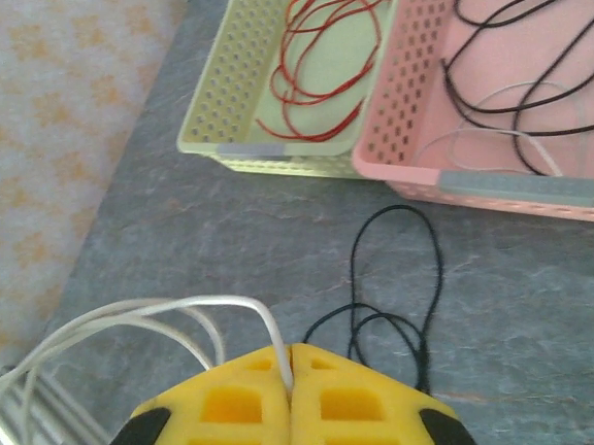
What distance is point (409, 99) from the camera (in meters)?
0.332

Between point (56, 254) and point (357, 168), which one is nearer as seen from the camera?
point (357, 168)

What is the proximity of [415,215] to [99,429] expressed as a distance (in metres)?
0.421

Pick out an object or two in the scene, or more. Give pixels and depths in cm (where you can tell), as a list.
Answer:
- red cable [293,67]
- pink basket [517,187]: 21.7 cm
- loose black cable [438,269]
- yellow basket [268,149]: 33.1 cm

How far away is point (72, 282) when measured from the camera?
0.589 metres

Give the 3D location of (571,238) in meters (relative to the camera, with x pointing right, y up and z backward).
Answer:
(0.184, -0.011, -0.269)

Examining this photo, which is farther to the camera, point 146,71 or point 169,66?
point 146,71

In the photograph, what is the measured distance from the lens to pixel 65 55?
0.611m

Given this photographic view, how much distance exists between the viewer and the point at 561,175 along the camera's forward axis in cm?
28.0

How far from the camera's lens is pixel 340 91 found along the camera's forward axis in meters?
0.411

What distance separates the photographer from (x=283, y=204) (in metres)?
0.417

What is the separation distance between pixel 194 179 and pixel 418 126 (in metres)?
0.286

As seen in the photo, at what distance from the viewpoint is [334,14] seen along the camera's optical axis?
18.04 inches

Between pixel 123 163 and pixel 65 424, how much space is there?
36.2 cm

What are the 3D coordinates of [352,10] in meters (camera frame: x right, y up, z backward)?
(0.061, 0.236, -0.441)

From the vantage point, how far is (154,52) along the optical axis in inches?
28.50

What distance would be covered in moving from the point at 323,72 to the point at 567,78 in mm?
230

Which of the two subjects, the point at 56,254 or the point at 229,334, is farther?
the point at 56,254
